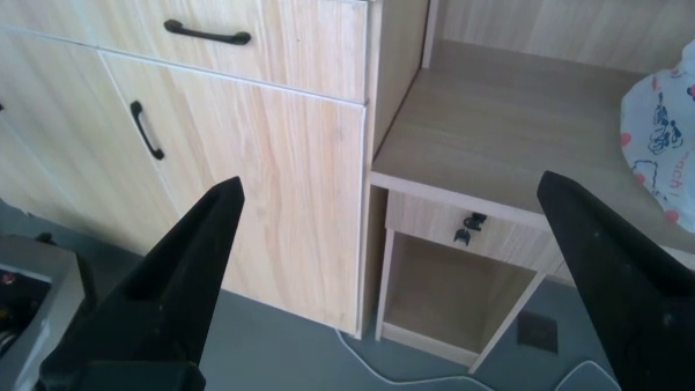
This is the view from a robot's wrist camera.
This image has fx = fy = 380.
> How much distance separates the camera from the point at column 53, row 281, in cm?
92.6 cm
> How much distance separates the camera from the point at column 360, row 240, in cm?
65.8 cm
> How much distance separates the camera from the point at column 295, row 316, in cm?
102.6 cm
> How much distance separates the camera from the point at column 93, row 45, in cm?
55.9 cm
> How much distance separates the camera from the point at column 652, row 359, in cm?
7.8 cm
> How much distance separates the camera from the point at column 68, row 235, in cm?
117.3 cm
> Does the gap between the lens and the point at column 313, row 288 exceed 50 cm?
Yes
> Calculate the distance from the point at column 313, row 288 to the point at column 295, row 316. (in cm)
24.0 cm
